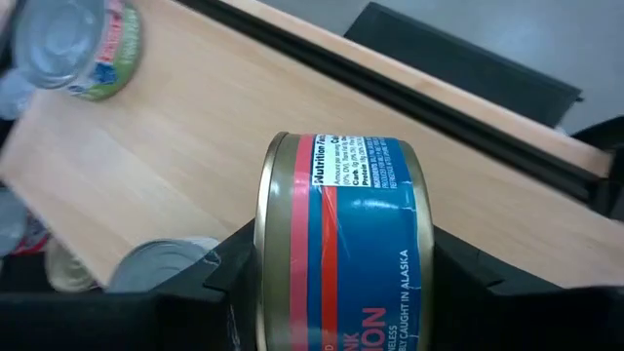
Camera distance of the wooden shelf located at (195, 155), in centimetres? Roughly 21.0 centimetres.
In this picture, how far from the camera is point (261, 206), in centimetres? 8.4 centimetres.
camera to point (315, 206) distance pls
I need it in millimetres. Roughly 81 millimetres from the viewpoint.
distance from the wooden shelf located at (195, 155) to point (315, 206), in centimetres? The distance is about 15.2 centimetres.
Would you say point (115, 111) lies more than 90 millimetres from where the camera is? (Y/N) Y
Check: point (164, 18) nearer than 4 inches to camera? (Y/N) N
